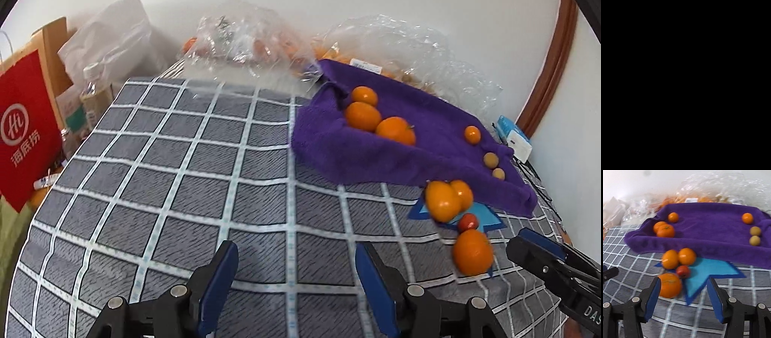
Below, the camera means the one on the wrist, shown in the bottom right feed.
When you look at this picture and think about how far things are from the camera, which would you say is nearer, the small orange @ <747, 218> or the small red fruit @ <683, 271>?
the small red fruit
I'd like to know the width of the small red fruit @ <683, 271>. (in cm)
roughly 2.4 centimeters
